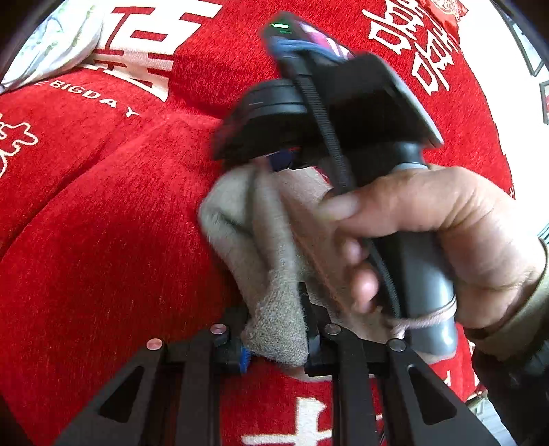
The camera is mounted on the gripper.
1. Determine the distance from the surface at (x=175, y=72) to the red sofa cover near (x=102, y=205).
29 cm
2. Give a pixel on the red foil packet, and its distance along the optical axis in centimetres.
no red foil packet in this image
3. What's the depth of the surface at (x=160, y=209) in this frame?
13 cm
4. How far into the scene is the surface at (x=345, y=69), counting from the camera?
6 cm
